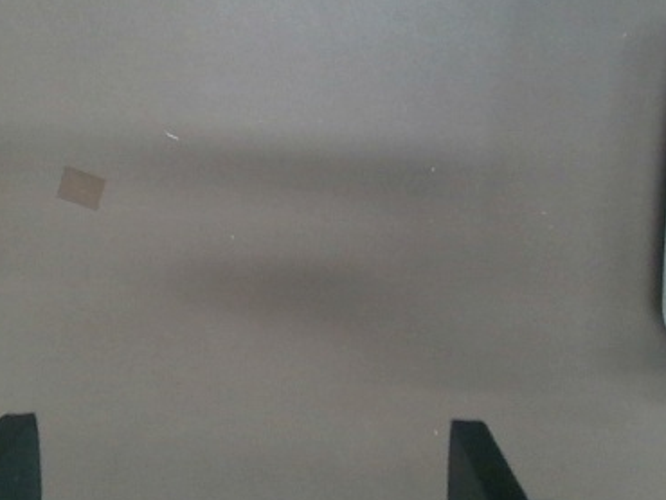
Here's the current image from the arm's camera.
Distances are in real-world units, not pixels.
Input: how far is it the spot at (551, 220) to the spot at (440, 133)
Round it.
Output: About 10 centimetres, straight-line.
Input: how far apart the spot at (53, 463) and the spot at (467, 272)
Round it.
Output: Best guess: 33 centimetres.
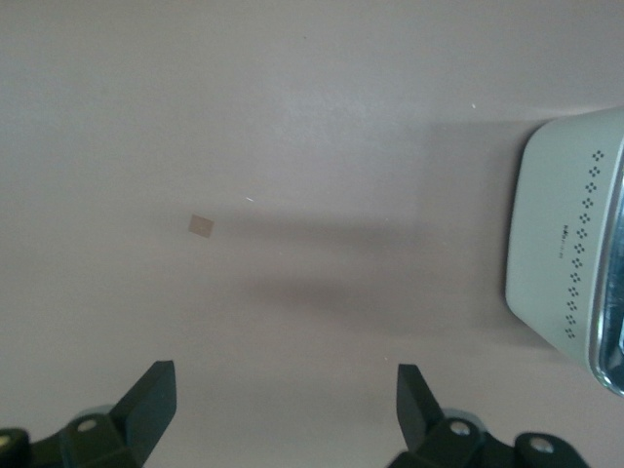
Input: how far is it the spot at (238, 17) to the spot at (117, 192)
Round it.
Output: About 26 centimetres, straight-line.
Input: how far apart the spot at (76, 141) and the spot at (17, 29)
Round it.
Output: Best guess: 14 centimetres.
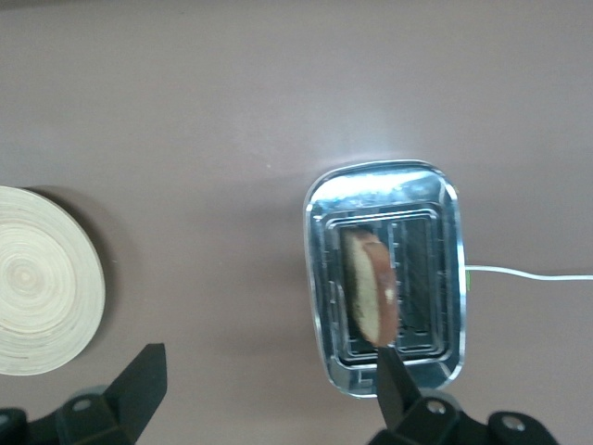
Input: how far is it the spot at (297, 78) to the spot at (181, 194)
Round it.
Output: About 24 centimetres, straight-line.
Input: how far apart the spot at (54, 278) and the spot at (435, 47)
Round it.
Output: Best guess: 68 centimetres.
